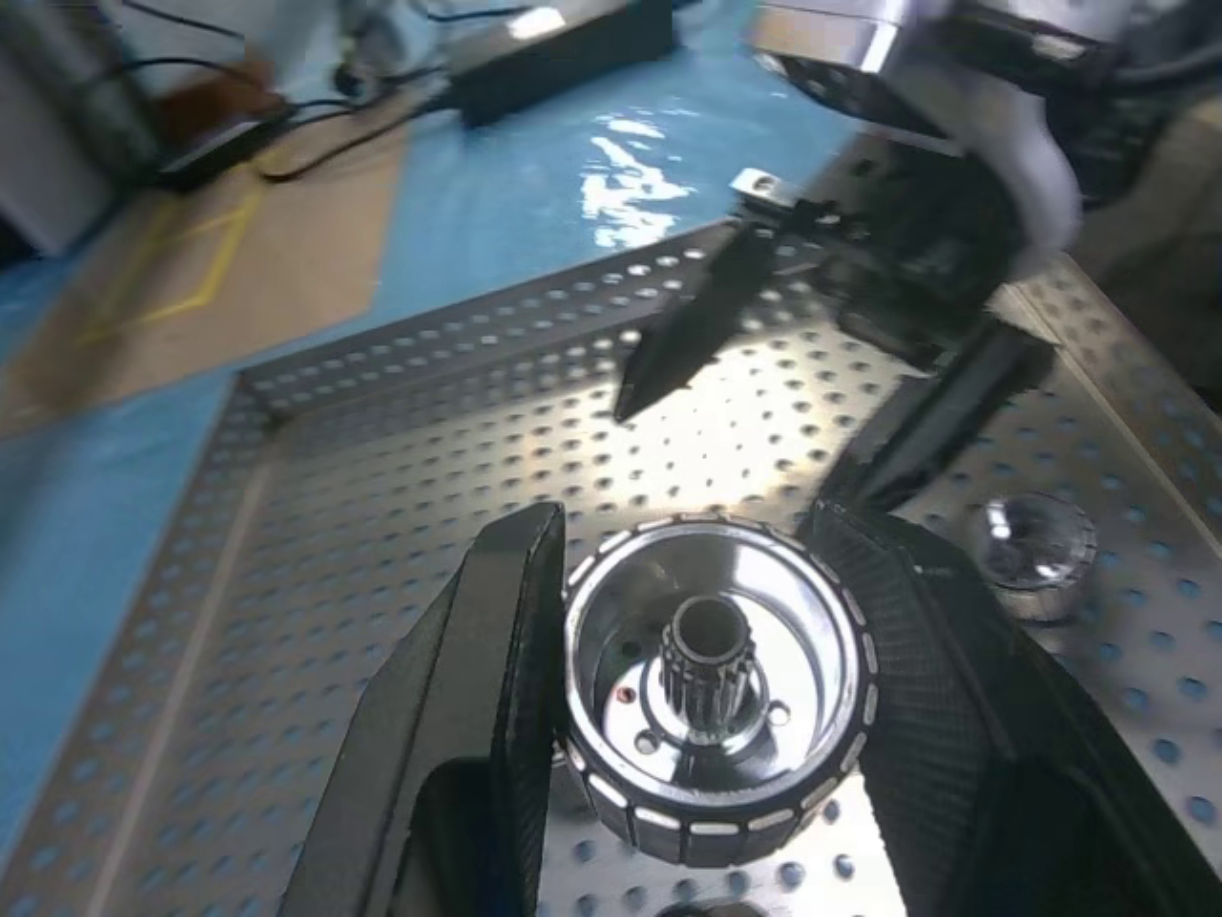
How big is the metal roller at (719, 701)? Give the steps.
True span ≈ 4.0 cm
Opposite edges: (717, 866), (722, 517)
Span in the image = √((722 − 717)² + (866 − 517)²) = 349 px
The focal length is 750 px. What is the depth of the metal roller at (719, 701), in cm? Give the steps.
Depth = focal length × true span / span in the image = 750 × 4.0 / 349 = 8.6 cm
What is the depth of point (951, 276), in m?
0.202
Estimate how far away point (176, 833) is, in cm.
26.8
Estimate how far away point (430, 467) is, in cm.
36.5
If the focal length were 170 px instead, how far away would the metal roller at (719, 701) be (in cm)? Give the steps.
Depth = focal length × true span / span in the image = 170 × 4.0 / 349 = 1.9 cm
